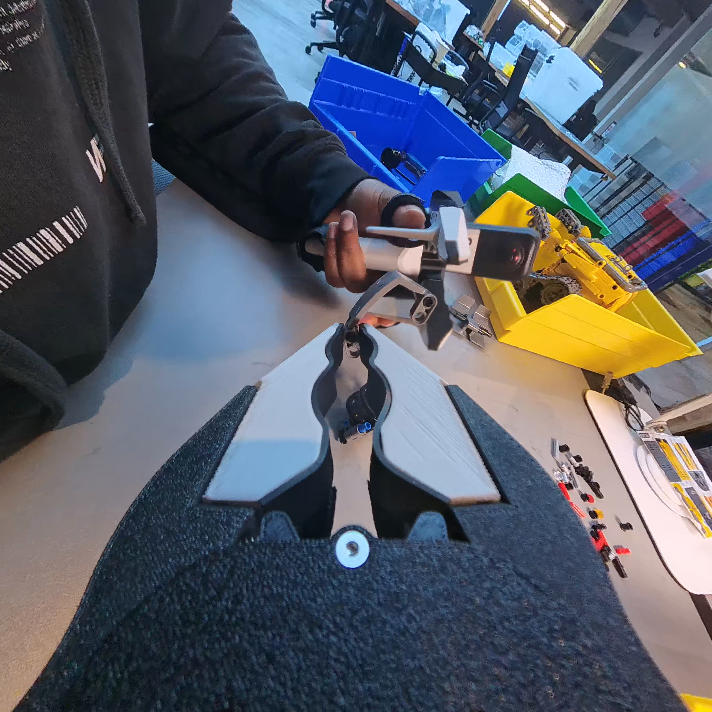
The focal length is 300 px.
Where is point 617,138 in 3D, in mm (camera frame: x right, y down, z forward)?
(3872, -3218, 4427)

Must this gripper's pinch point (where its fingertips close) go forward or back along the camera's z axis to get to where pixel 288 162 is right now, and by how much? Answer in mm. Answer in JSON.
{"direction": "forward", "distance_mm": 129}

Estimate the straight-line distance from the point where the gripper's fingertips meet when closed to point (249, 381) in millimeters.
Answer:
103

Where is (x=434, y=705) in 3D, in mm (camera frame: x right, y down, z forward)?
(10, 43, 37)

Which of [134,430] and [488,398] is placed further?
[488,398]

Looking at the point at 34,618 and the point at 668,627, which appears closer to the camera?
the point at 34,618

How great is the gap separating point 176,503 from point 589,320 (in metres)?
0.427

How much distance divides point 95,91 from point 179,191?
0.162 metres

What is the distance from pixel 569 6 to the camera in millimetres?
4602

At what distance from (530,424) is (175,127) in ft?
1.533

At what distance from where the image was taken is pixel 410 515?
72 millimetres

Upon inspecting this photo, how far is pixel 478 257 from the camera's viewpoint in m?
0.275

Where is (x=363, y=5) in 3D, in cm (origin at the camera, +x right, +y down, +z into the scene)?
(6.0, -279.3, 237.7)

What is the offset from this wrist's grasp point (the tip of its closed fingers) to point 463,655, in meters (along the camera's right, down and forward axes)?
(0.015, 0.055, -0.112)

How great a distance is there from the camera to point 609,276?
0.370m

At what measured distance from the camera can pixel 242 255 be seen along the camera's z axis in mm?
276

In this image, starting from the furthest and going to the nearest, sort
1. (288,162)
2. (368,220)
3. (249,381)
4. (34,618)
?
(288,162)
(368,220)
(249,381)
(34,618)

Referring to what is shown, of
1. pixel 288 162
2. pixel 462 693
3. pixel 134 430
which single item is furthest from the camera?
pixel 288 162

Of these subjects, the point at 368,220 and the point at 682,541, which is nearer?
the point at 368,220

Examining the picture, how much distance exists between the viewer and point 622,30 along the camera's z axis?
15.399 feet

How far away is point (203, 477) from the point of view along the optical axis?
0.221ft

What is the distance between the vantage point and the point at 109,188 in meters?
0.158

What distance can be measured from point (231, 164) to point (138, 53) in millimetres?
109

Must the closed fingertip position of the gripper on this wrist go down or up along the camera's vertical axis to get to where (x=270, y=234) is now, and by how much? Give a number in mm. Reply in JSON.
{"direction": "up", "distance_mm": 109}

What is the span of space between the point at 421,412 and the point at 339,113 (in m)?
0.548

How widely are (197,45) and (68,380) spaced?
0.284 m

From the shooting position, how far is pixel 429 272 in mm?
248
